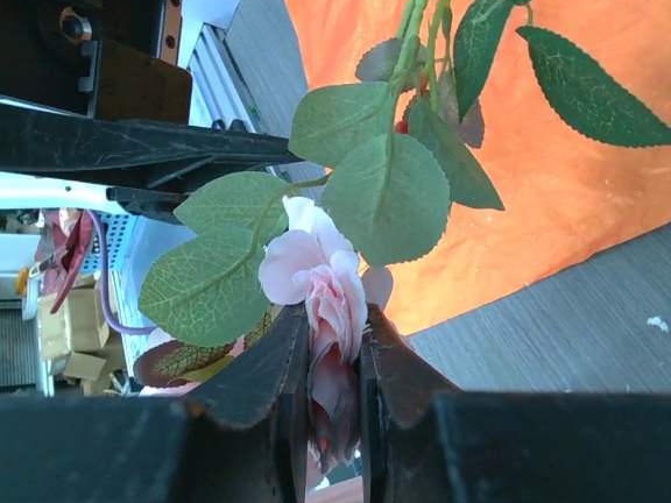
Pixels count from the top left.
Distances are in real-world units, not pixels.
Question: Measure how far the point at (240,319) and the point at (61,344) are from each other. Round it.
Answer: 2.96 m.

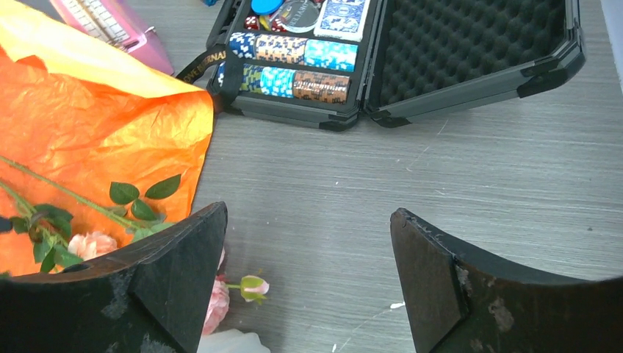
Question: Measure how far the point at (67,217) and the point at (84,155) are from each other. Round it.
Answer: 0.09 m.

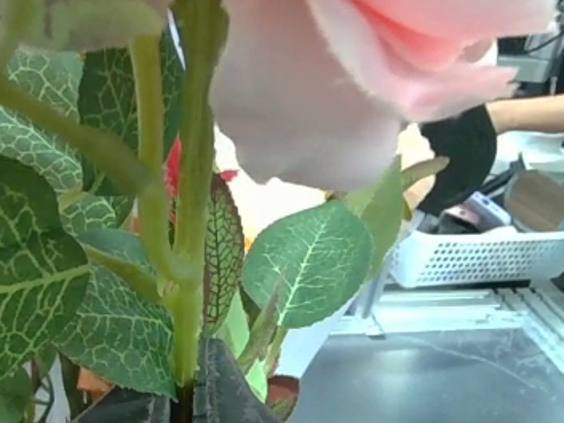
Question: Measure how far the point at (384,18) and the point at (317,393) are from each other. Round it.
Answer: 0.71 m.

